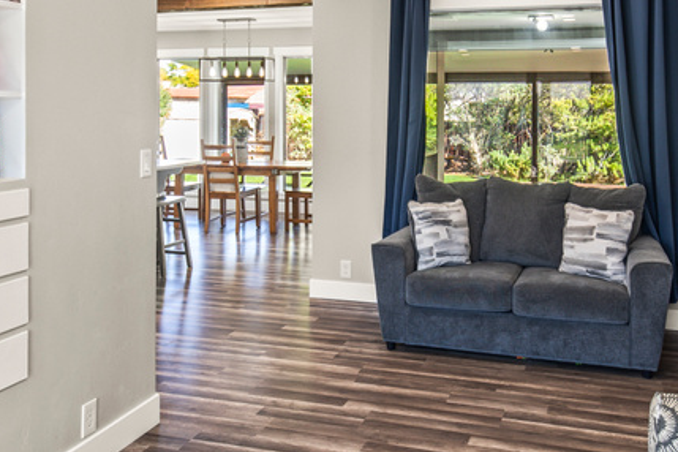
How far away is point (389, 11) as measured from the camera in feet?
18.2

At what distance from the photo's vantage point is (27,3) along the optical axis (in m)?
2.67

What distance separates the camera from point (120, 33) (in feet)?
10.4

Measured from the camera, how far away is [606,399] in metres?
4.01

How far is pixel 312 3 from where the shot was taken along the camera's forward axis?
5807 mm

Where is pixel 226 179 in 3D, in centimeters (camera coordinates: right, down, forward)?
(-123, -53, 907)

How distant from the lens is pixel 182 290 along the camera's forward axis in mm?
6264

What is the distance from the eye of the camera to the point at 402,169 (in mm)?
5545

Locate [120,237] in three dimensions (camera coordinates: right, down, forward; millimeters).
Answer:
(-867, 38, 3309)

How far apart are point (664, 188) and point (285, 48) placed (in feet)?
21.0

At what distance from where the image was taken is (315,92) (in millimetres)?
5865

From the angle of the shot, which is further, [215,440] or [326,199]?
[326,199]

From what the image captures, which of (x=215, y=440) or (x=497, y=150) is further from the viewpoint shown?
(x=497, y=150)

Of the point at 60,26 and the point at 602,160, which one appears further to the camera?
the point at 602,160

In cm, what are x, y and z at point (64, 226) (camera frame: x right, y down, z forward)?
(-98, -1, 296)

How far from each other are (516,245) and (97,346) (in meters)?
2.73

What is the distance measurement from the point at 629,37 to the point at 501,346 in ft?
6.84

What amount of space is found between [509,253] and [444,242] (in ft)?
1.47

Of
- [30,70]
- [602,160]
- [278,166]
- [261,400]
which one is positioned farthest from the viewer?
[278,166]

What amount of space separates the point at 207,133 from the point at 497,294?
7221 millimetres

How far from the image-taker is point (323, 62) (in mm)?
5789

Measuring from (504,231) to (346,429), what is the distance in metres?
1.93

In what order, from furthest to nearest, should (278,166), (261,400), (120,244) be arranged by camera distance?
(278,166)
(261,400)
(120,244)
